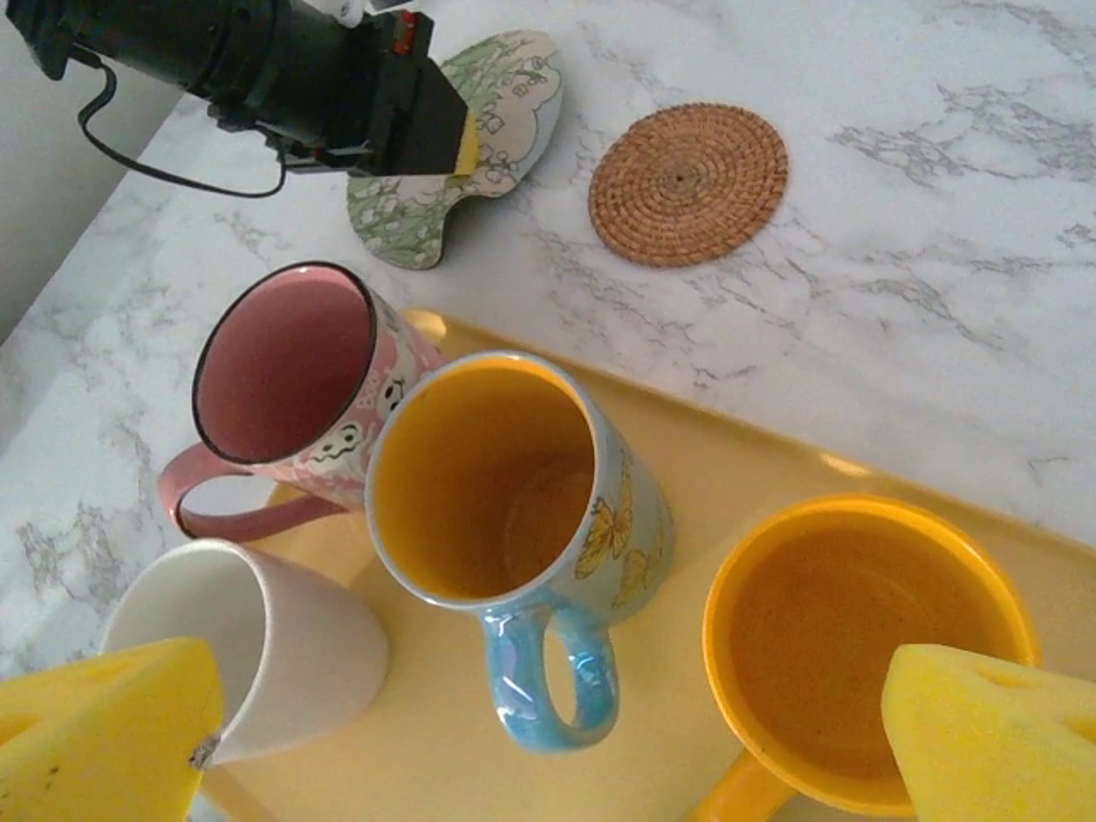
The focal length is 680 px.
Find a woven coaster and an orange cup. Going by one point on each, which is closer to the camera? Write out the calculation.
Woven coaster: pixel (689, 182), depth ≈ 36.6 cm
Orange cup: pixel (839, 636), depth ≈ 25.8 cm
Compare the depths: 25.8 < 36.6
Closer to the camera: orange cup
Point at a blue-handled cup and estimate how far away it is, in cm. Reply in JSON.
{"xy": [506, 516], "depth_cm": 31.9}
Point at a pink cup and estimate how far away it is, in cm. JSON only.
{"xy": [283, 367], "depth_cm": 29.4}
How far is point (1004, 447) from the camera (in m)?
0.27
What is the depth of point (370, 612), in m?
0.33
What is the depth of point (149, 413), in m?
0.46
